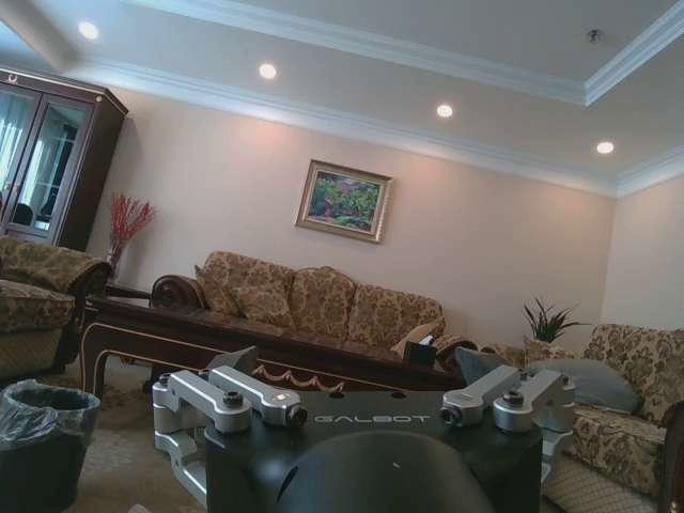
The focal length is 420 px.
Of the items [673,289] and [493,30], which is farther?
[673,289]

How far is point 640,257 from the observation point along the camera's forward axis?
11.584 ft

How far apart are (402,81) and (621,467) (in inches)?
110.78

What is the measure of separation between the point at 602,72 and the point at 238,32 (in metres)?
2.57

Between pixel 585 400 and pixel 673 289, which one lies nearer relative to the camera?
pixel 585 400

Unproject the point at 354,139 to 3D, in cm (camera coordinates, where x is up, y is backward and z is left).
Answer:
(114.0, -396.0, -16.6)

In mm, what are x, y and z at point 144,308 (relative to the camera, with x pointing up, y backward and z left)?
(-190, -1637, 753)

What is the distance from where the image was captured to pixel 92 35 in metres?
3.52

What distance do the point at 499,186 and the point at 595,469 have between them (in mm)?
2876

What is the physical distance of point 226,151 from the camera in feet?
12.74

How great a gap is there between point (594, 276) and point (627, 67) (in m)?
1.96

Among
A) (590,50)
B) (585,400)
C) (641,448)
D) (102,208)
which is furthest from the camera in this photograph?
(102,208)

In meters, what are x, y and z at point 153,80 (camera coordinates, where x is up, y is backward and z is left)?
(1.694, -3.922, 1.729)

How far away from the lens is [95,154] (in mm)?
3551

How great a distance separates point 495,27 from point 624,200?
7.575 ft

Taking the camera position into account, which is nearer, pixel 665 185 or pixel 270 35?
pixel 270 35

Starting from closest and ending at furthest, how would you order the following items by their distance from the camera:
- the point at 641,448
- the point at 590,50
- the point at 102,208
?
the point at 641,448 < the point at 590,50 < the point at 102,208

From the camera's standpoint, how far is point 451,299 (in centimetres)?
380.4

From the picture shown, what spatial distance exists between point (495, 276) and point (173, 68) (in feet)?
11.55

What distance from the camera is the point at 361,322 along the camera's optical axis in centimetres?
340.1

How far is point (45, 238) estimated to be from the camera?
327.2 cm

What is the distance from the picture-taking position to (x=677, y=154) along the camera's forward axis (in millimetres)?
3355

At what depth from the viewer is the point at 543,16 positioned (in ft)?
8.13
